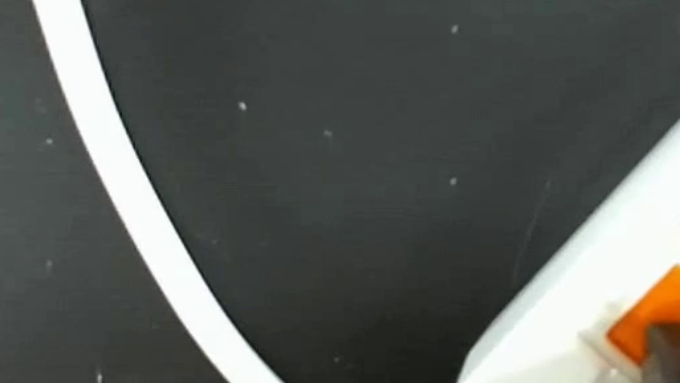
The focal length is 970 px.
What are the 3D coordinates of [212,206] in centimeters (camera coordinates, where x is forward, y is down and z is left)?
(23.1, 0.4, 2.8)

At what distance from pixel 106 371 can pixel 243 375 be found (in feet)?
0.14

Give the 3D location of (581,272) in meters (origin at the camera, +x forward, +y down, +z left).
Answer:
(0.167, 0.014, -0.042)

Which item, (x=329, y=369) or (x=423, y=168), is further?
(x=329, y=369)

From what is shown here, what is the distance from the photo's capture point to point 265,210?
227mm

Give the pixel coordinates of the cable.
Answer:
(96, 106)

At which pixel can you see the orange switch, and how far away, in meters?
(679, 305), 0.161 meters

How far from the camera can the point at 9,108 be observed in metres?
0.24

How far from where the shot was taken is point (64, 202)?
24.6cm

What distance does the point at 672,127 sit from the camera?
18.9 cm

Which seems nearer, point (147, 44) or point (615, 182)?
point (615, 182)

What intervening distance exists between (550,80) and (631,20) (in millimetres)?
20

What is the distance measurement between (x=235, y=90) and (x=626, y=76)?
0.09m

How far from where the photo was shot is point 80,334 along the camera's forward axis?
0.26 metres

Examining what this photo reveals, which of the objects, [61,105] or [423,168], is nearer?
[423,168]

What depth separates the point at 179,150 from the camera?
0.23 metres

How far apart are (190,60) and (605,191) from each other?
0.308 feet

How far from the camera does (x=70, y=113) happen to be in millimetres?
239

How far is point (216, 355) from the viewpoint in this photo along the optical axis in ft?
0.77
